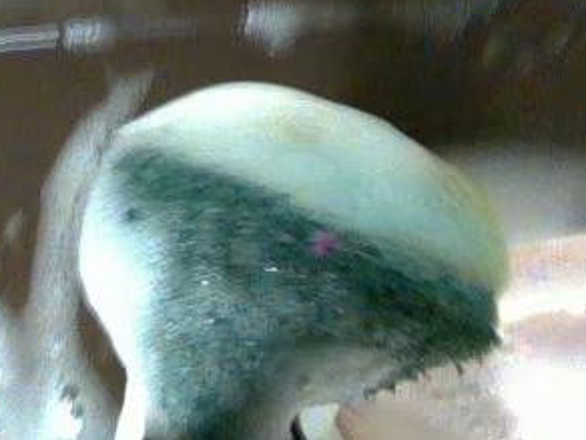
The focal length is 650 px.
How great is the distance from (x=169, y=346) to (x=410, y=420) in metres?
0.051

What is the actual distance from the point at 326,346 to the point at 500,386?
0.142 feet

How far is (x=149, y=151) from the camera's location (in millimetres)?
79

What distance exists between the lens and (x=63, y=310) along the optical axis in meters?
0.125

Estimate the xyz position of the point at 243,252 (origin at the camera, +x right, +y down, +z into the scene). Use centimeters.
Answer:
(-0.6, 0.4, 7.4)

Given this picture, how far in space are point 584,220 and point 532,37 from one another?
3.0cm

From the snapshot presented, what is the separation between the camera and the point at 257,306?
0.074m

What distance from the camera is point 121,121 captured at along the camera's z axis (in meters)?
0.119

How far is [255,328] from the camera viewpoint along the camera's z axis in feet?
0.244

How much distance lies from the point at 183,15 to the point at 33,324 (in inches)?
2.64

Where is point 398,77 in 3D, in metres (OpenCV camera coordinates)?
(0.017, -0.024, 0.110)

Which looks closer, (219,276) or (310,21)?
(219,276)

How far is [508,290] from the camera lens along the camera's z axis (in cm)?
10.4

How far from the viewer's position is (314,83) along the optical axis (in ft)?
0.370

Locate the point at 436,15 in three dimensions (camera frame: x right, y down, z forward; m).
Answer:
(0.023, -0.034, 0.108)

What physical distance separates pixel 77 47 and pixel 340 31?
0.162ft

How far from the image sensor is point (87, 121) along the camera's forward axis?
12.0cm

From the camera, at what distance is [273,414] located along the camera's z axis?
0.076m

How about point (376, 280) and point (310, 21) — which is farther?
point (310, 21)

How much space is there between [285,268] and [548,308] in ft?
0.165

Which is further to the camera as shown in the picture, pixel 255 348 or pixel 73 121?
pixel 73 121
